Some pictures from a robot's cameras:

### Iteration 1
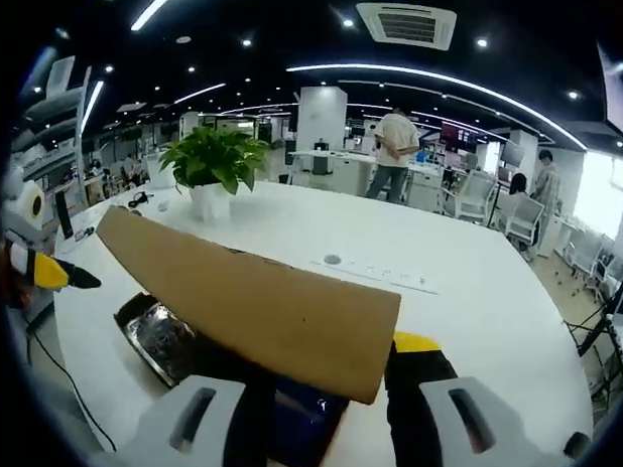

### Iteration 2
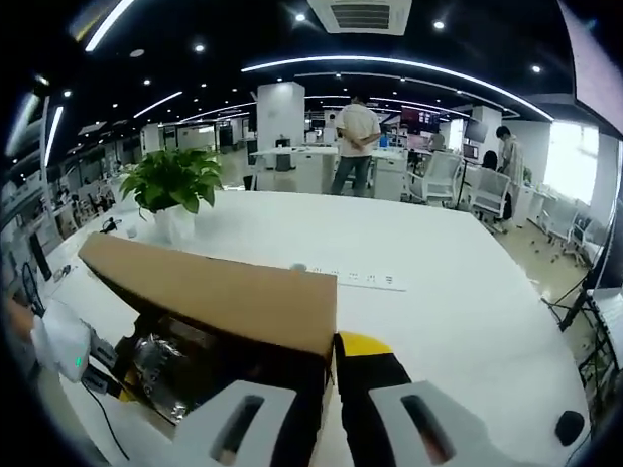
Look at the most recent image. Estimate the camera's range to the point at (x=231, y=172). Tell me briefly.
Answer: The depth at the point at (x=231, y=172) is 493.8 centimetres.
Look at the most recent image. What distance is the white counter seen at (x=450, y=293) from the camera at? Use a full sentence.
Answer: The camera sees the white counter seen at (x=450, y=293) at a depth of 38.9 centimetres.

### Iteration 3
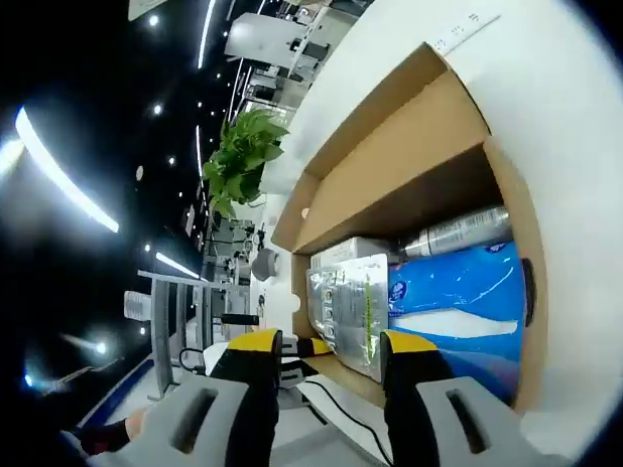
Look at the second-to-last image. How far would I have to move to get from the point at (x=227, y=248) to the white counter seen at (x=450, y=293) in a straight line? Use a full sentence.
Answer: The straight-line distance between the point at (x=227, y=248) and the white counter seen at (x=450, y=293) is 59.1 centimetres.

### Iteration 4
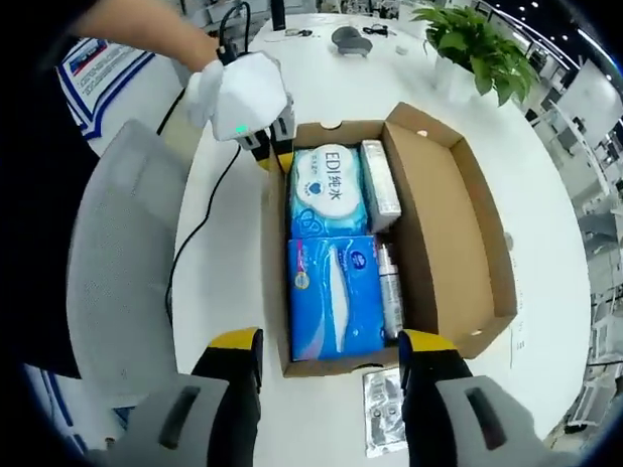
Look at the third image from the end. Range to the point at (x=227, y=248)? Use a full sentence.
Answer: Looking through the camera, the point at (x=227, y=248) is about 57.9 centimetres away.
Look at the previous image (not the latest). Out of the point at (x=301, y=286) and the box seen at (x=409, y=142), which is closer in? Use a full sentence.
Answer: Looking at the point at (x=301, y=286) and the box seen at (x=409, y=142), what sits nearer the lens is the box seen at (x=409, y=142).
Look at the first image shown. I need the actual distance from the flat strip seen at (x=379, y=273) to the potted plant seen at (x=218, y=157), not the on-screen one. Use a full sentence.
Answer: Between the flat strip seen at (x=379, y=273) and the potted plant seen at (x=218, y=157), the distance is 55.0 centimetres.
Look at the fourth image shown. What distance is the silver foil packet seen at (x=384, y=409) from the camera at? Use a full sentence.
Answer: The range from the camera to the silver foil packet seen at (x=384, y=409) is 20.0 centimetres.
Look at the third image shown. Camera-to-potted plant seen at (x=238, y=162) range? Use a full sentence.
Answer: The estimated depth of the potted plant seen at (x=238, y=162) from the camera is 56.7 centimetres.
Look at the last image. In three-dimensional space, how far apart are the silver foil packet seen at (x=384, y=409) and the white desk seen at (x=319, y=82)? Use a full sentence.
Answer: The direct distance between the silver foil packet seen at (x=384, y=409) and the white desk seen at (x=319, y=82) works out to 65.7 centimetres.
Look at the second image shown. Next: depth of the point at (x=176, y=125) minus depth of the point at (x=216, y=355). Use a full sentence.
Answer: Along the optical axis, the point at (x=176, y=125) lies beyond the point at (x=216, y=355) by 500.5 centimetres.
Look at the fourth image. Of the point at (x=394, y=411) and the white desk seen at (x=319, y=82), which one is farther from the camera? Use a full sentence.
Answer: Out of the white desk seen at (x=319, y=82) and the point at (x=394, y=411), the one further from the camera is the white desk seen at (x=319, y=82).
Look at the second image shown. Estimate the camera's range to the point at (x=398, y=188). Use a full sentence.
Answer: The point at (x=398, y=188) lies at roughly 285.6 centimetres from the camera.
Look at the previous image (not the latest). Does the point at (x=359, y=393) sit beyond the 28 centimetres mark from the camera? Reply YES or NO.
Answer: NO
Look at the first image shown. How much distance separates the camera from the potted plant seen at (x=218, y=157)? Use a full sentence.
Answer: The potted plant seen at (x=218, y=157) lies at roughly 56.8 centimetres from the camera.
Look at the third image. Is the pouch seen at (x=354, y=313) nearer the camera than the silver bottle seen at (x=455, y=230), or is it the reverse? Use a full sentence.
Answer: Between the pouch seen at (x=354, y=313) and the silver bottle seen at (x=455, y=230), the lens is nearest to the silver bottle.
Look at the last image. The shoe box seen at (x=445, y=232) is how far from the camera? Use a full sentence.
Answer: The shoe box seen at (x=445, y=232) is at a depth of 20.6 centimetres.
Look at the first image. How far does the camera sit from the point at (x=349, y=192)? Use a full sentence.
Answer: The point at (x=349, y=192) appears at a camera distance of 317.2 centimetres.
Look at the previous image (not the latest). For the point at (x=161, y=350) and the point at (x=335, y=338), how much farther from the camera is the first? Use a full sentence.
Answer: The additional distance from the camera to the point at (x=161, y=350), beyond the point at (x=335, y=338), is 143.1 centimetres.
